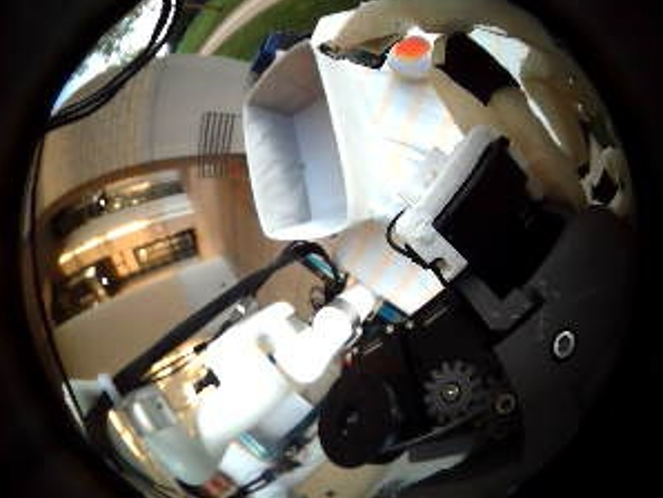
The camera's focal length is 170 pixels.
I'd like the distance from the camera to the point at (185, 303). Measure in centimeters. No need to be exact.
267 centimeters.
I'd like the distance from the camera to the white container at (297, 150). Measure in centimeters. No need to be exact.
41 centimeters.
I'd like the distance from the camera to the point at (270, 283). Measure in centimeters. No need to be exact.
251 centimeters.
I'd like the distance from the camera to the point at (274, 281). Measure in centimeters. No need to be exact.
240 centimeters.
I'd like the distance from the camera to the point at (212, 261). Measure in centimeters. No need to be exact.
366 centimeters.
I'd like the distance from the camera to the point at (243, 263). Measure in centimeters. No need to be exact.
300 centimeters.
